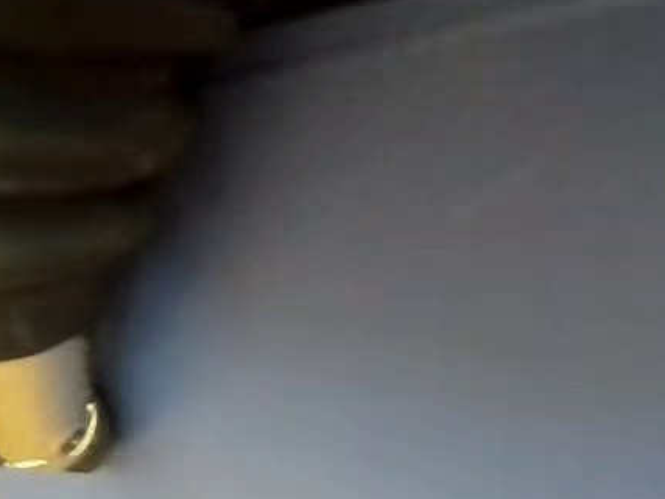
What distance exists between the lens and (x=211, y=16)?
3.13 inches

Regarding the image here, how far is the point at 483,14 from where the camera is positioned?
9.8 centimetres

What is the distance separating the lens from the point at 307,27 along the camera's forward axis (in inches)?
4.08

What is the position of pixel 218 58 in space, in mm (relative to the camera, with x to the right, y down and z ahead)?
(-23, -38, 101)

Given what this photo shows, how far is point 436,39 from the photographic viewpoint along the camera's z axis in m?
0.104

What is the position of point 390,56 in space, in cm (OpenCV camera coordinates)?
(1.1, -3.9, 11.0)

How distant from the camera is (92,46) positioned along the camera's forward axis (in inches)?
2.62

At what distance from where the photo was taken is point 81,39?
0.065m

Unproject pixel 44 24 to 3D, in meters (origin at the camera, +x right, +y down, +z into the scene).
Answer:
(-0.037, -0.029, 0.062)

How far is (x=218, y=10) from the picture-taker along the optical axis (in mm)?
80

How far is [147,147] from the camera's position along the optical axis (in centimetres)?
10.5

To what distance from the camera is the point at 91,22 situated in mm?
64
